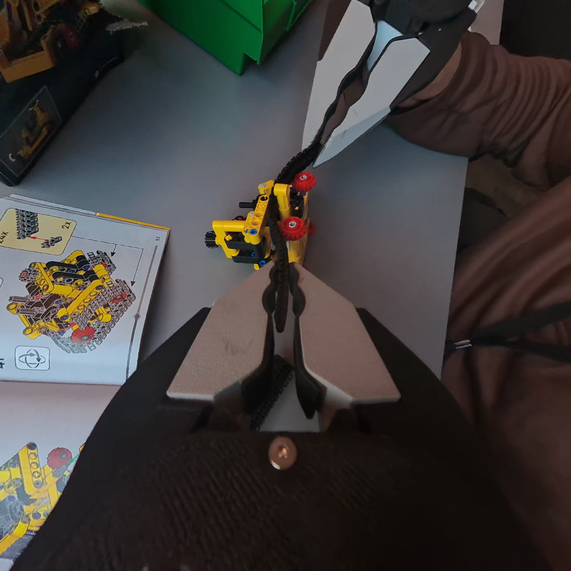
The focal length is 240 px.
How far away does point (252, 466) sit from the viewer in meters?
0.048

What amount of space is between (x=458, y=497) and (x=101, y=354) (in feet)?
0.609

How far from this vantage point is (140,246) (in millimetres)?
180

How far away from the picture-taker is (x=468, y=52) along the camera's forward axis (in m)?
0.228

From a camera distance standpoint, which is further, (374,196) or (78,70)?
(374,196)

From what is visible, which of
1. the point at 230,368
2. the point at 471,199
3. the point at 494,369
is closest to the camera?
the point at 230,368

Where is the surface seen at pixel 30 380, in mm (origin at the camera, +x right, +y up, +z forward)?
(-158, -59, 148)

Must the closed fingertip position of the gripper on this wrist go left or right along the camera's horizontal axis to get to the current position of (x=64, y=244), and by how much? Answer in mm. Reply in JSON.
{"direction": "left", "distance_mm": 149}

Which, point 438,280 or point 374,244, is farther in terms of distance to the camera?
point 438,280

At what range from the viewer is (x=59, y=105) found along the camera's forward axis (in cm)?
16.6

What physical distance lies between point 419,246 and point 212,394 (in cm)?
28.6

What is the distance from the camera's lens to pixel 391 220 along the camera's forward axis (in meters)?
0.271

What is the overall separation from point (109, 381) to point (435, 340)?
0.298m

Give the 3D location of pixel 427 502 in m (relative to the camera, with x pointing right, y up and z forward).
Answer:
(0.026, -0.039, 0.043)

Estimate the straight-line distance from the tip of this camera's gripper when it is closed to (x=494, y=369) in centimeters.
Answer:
26.3

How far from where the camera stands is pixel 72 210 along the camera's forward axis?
0.173 meters

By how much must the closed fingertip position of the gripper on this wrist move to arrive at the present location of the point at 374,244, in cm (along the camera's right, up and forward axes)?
(9.6, 2.9, 10.5)

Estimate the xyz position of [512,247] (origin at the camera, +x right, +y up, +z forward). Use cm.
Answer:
(25.7, 4.3, 27.1)

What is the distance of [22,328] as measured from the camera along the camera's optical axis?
0.140 m

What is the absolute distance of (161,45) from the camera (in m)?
0.218

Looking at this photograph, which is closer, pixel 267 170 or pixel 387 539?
pixel 387 539

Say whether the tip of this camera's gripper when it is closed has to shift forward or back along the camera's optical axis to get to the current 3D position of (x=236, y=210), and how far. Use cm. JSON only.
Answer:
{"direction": "forward", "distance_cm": 6.2}

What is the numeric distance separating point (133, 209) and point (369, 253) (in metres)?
0.219

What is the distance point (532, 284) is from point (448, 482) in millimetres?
294

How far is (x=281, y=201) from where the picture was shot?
6.08 inches

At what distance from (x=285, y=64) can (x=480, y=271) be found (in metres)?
0.325

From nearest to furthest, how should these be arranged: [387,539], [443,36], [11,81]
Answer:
[387,539], [11,81], [443,36]
